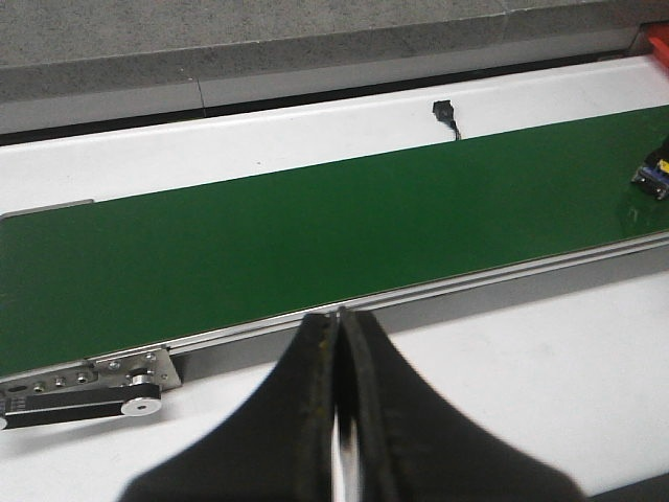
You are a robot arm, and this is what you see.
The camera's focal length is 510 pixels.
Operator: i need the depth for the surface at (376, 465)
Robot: 6.5 centimeters.
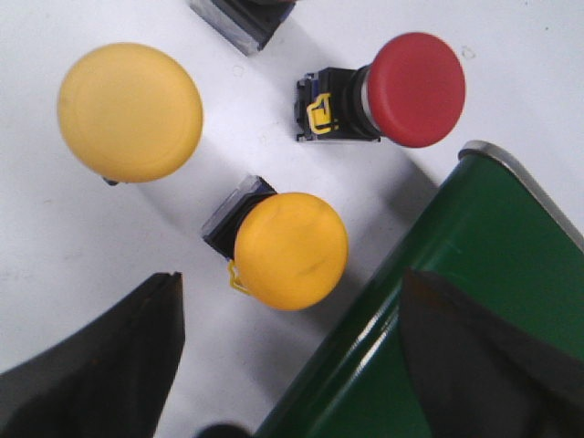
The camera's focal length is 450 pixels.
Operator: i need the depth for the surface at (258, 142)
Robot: 21.2 centimeters.
